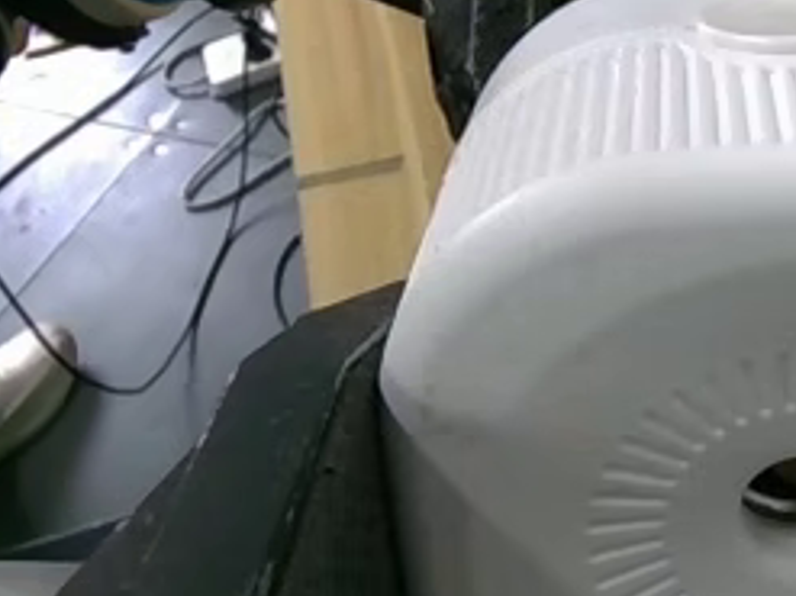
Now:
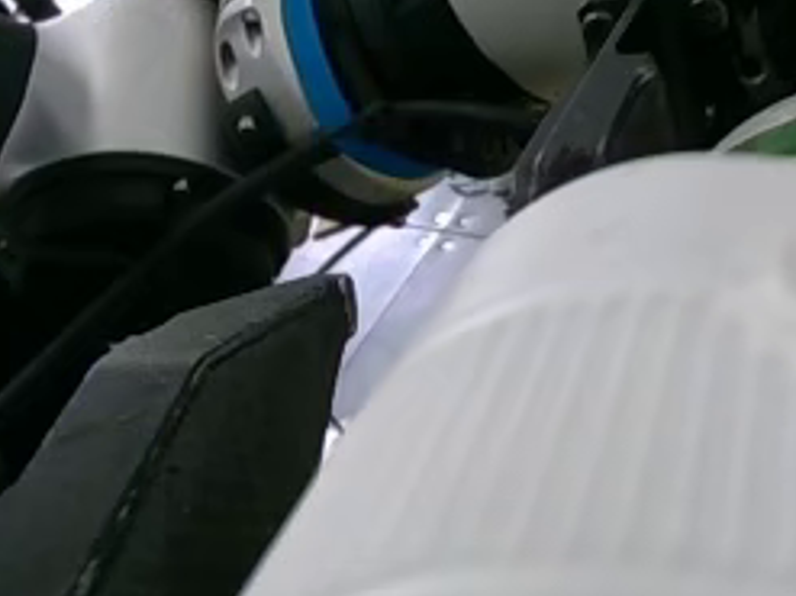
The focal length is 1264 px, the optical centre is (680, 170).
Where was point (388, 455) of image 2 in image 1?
moved
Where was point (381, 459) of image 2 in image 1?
moved
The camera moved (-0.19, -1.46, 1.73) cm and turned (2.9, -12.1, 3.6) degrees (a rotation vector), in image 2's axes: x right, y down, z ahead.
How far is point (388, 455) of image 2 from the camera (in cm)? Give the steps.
Same point in image 1: it moved, so can't triangulate
Depth by eye ≈ 6.4 cm
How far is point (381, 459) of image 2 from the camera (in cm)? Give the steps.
Same point in image 1: it moved, so can't triangulate
Depth by eye ≈ 6.4 cm
